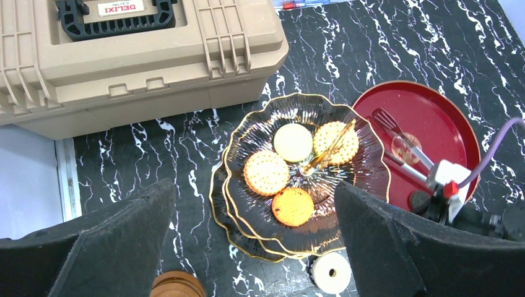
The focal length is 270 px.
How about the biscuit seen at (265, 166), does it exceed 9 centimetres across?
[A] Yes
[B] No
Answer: B
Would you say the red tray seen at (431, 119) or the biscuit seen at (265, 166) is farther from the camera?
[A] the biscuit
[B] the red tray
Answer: B
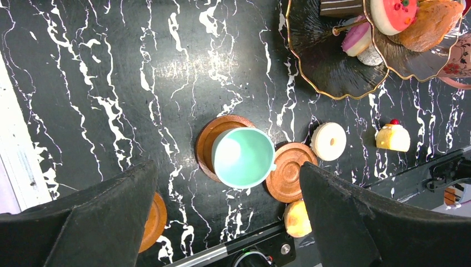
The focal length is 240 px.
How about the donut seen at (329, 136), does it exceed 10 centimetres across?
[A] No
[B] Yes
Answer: A
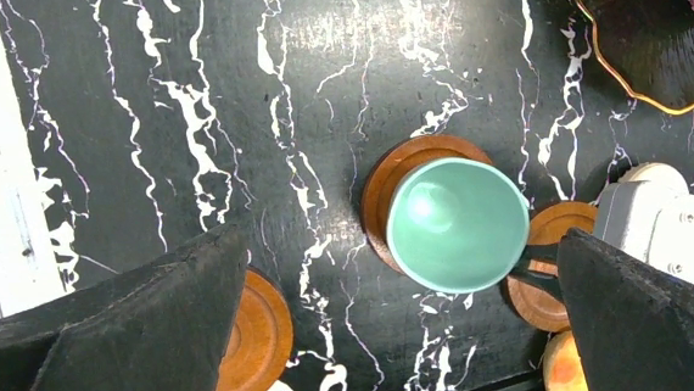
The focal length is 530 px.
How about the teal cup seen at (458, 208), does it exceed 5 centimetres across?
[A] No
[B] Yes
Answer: B
